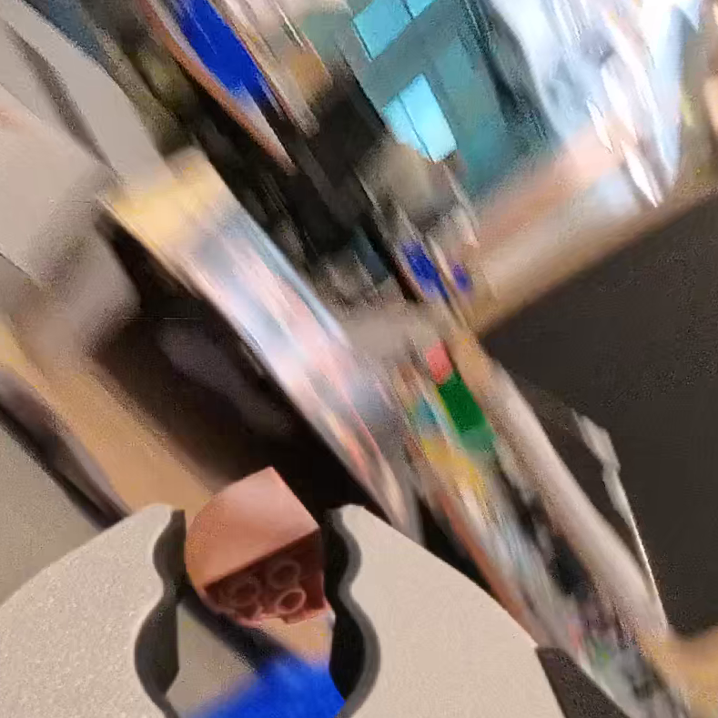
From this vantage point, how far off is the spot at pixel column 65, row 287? About 14.0 inches from the camera.
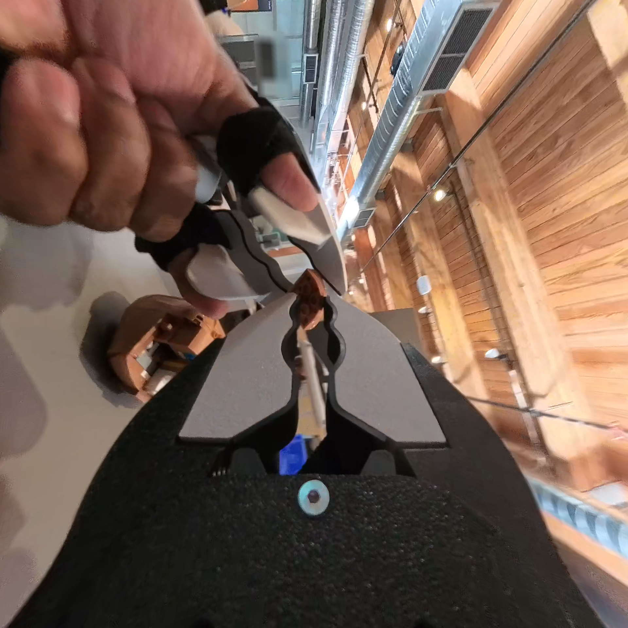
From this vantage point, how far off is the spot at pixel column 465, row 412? About 2.8 inches from the camera.
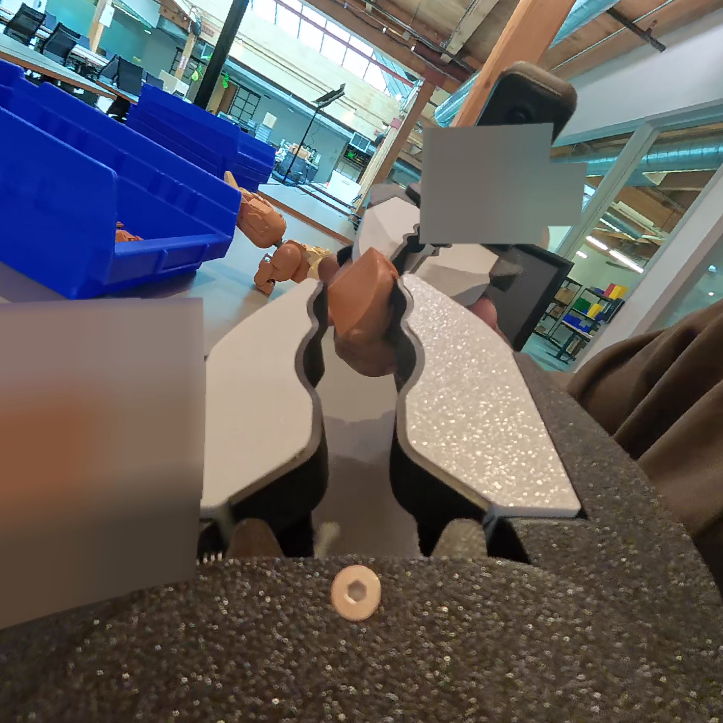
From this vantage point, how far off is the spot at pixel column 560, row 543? About 2.5 inches from the camera.
